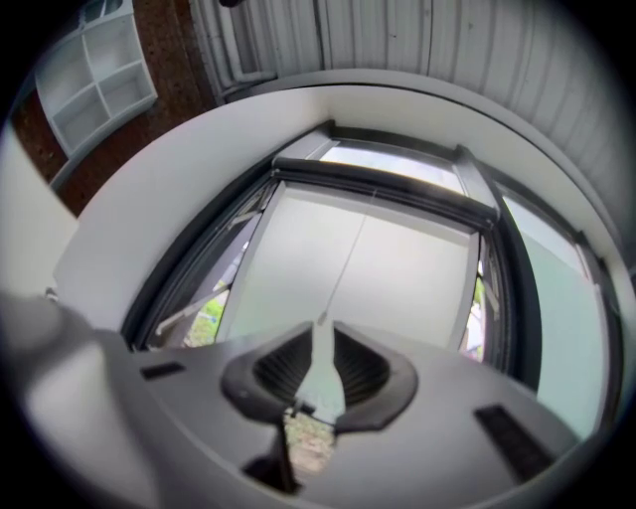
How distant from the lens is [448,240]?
1.411 ft

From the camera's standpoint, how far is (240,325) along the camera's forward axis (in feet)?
1.686

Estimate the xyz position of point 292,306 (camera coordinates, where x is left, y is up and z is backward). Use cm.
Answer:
(9.6, -19.1, -49.1)

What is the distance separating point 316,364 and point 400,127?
136.4 cm

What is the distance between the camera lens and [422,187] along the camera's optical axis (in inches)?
15.11

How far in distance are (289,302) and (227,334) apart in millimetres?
326

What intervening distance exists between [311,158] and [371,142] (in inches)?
18.22

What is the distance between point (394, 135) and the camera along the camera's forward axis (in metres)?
0.823

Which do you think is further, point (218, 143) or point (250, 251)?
point (250, 251)

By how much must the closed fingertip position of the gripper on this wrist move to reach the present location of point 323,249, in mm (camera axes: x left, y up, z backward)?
(-17, 60, -416)

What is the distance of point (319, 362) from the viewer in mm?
420

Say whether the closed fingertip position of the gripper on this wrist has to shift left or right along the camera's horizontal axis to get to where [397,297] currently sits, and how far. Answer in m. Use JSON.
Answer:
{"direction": "right", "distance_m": 0.246}

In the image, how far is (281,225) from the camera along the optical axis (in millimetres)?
585

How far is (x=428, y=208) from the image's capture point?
1.346 feet

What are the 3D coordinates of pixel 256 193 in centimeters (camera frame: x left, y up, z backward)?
(23.1, 20.9, -49.8)

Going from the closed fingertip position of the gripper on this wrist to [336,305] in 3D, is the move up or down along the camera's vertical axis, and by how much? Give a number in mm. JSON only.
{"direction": "down", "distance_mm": 122}

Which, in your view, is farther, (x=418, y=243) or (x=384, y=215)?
(x=384, y=215)

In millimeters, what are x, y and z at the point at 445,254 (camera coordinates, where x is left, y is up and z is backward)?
(-425, -10, -422)

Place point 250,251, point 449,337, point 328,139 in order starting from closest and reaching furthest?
point 449,337 < point 250,251 < point 328,139

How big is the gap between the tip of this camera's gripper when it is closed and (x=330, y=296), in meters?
0.382

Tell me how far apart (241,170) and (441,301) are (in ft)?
2.745

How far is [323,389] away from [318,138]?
4.076ft

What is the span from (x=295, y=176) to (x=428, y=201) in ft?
1.526

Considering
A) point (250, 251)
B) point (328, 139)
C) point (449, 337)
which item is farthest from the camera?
point (328, 139)

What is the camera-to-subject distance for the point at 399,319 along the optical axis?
0.408 metres

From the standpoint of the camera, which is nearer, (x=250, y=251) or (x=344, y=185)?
(x=344, y=185)

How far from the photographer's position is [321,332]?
0.447 metres
